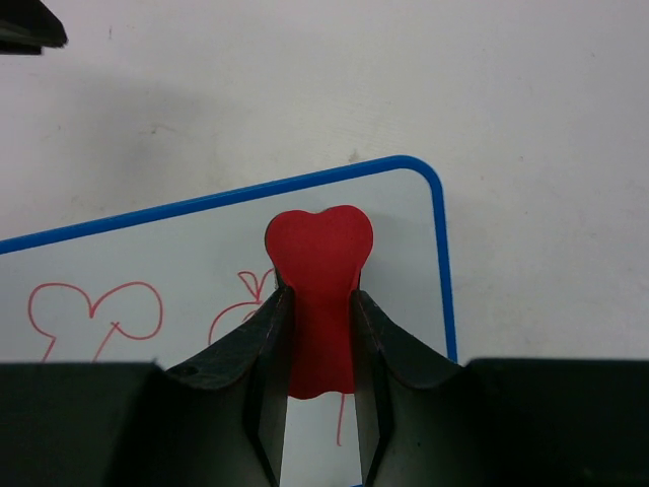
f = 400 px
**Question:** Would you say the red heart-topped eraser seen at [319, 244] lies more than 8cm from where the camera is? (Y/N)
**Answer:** Y

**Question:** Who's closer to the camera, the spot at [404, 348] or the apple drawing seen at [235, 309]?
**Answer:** The spot at [404, 348]

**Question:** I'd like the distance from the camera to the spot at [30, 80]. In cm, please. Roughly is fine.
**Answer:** 40cm

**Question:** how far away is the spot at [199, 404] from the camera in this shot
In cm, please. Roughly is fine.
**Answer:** 5cm

